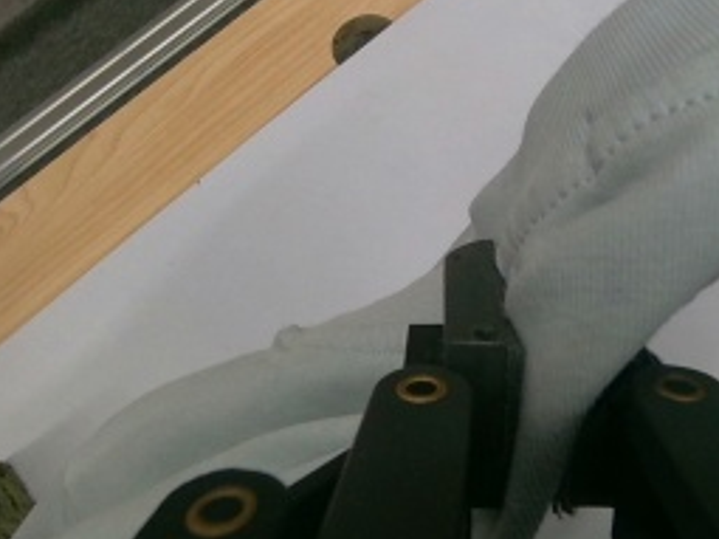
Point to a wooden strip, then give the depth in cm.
131,159, 43 cm

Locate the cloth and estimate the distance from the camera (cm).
697,131, 7 cm

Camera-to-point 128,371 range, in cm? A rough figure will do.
About 37 cm.

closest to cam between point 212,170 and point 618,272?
That would be point 618,272.

